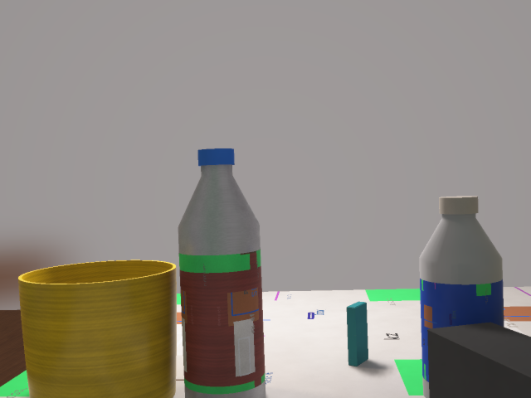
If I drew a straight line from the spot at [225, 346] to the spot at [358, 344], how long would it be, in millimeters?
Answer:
159
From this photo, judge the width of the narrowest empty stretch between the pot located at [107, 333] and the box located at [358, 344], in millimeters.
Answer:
162
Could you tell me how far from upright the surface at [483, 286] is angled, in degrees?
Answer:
1
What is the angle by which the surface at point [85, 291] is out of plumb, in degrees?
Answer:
1
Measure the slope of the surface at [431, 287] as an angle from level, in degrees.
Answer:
90
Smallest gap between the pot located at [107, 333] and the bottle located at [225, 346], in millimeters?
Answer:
6
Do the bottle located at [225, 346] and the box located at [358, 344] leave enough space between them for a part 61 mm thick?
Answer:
Yep.
